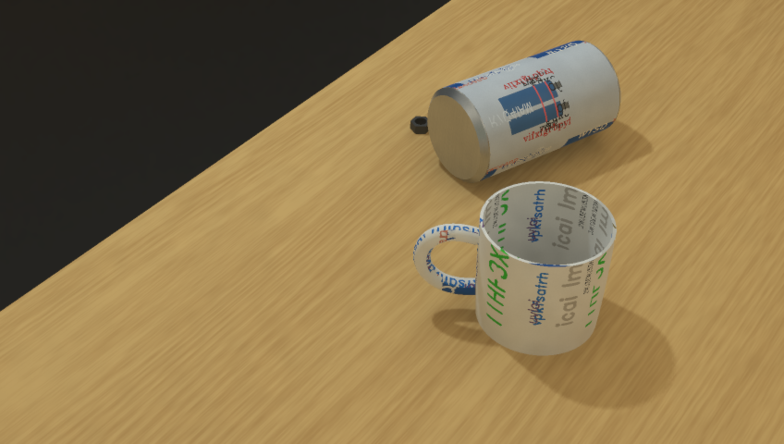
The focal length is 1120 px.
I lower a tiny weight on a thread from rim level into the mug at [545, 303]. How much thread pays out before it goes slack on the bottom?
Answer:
Approximately 6.5 centimetres
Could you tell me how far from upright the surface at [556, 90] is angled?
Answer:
Approximately 50 degrees
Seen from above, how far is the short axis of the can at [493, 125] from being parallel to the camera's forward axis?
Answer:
Approximately 34 degrees
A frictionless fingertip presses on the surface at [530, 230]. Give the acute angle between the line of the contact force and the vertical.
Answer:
Approximately 89 degrees
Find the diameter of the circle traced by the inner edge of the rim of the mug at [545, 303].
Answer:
Approximately 7.1 centimetres
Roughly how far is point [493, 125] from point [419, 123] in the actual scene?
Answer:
Approximately 10.3 centimetres
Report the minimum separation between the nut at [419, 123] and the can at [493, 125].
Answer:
Approximately 2.5 centimetres
